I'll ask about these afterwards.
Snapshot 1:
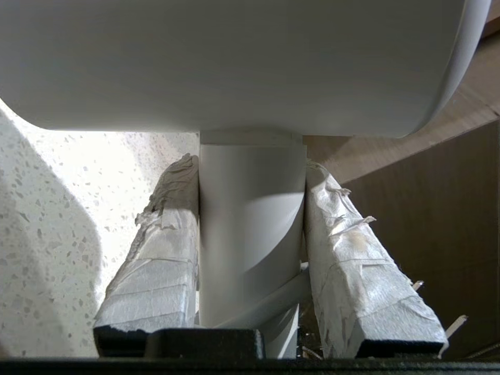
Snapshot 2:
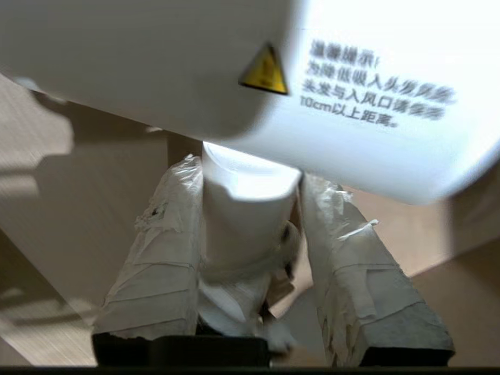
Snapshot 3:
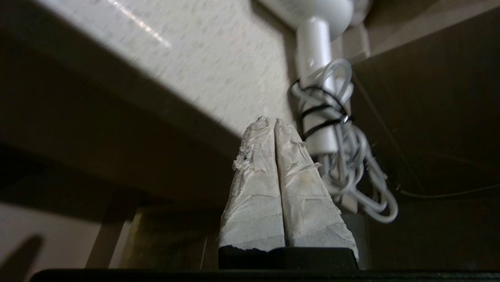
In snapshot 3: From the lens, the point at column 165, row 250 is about 24.1 in away.
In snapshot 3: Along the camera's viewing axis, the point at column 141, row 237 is 26.3 in out.
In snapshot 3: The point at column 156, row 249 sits 24.8 in from the camera.
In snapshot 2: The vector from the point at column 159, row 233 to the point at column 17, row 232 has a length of 4.9 in.
